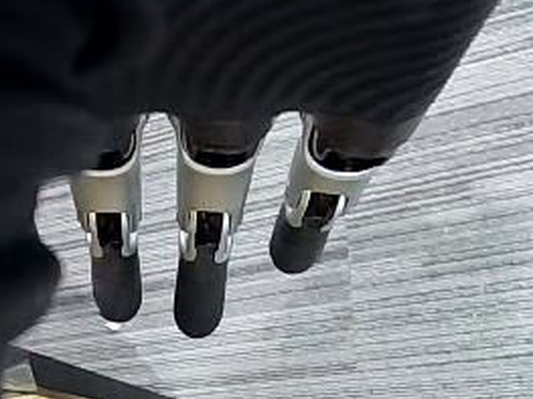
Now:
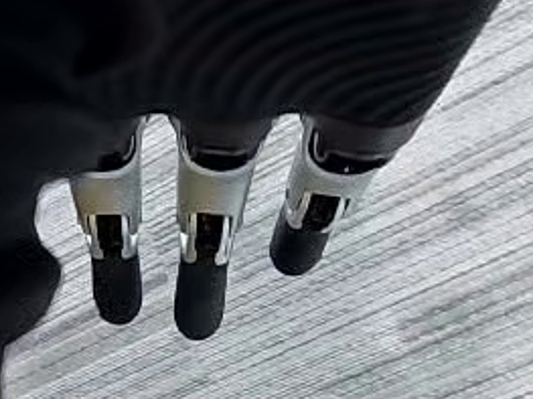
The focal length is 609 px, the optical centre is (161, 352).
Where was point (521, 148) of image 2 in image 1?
out of view
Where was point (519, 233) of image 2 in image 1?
out of view
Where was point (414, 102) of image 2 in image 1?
on the gripper
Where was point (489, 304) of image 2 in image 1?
out of view
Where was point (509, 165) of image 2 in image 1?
out of view
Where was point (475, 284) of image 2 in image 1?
out of view
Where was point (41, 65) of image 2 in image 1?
on the gripper
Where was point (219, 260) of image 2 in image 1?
on the gripper
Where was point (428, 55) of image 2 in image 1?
on the gripper
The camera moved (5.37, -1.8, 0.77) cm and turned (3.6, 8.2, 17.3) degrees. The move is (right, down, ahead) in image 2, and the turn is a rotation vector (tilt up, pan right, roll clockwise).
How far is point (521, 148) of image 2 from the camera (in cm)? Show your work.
In image 1: out of view, so can't triangulate
Depth by eye ≈ 49.7 cm
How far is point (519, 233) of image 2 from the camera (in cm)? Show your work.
In image 1: out of view, so can't triangulate
Depth by eye ≈ 49.2 cm
